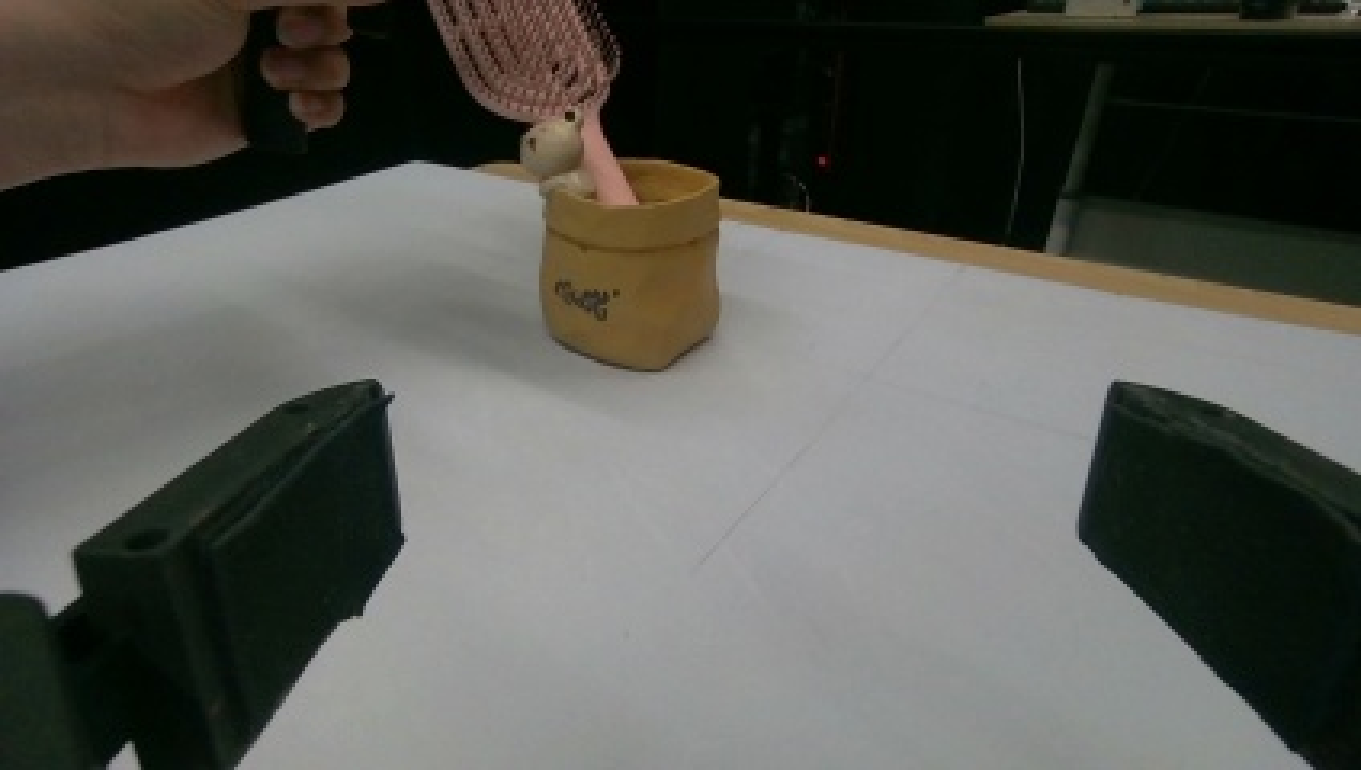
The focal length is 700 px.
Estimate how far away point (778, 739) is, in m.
0.166
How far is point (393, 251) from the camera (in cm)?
45.7
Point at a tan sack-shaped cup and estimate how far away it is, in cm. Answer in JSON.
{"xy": [630, 255], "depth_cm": 28.7}
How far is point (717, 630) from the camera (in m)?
0.194
